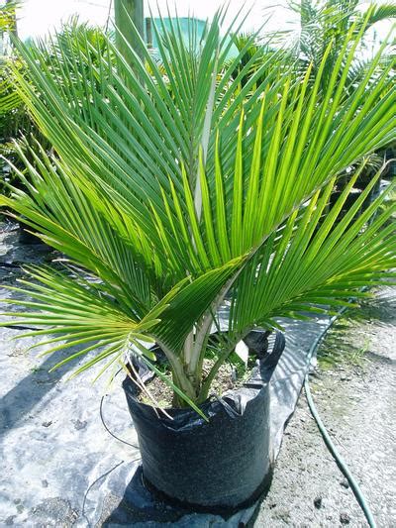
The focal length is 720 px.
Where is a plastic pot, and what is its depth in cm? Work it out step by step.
Position in the image: (210, 445)
Edges: (147, 482), (283, 346)
Size in the image = √((283 − 147)² + (482 − 346)²) = 192 px
True size ≈ 46.0 cm
Distance = focal length × true size / size in the image = 720 × 46.0 / 192 = 172.5 cm
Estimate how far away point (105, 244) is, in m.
1.536
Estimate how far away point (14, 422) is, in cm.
214.1
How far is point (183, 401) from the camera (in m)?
1.725
